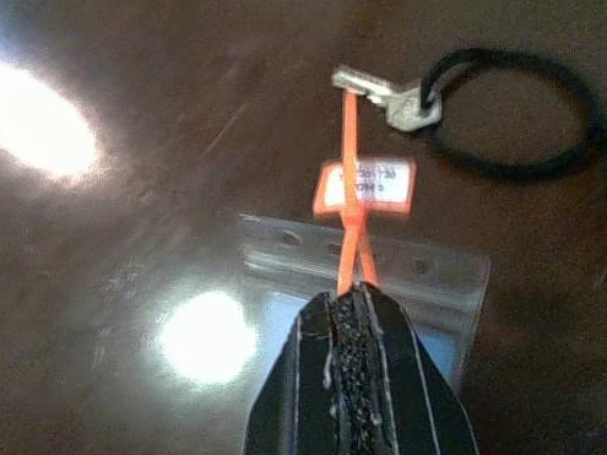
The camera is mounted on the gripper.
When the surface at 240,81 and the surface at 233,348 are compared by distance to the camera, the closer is the surface at 233,348.
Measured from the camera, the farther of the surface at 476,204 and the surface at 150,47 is the surface at 150,47.
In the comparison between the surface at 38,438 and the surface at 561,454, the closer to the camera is the surface at 561,454.
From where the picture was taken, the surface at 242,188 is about 22.2 cm away.
